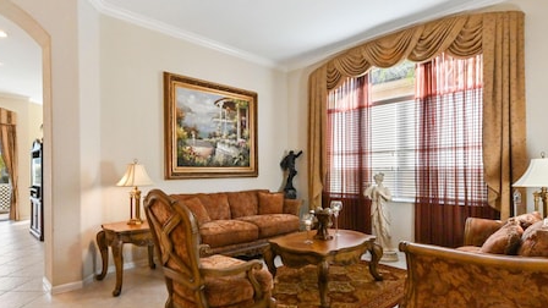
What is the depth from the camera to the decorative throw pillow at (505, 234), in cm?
178.6
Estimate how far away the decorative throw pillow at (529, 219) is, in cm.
252.5
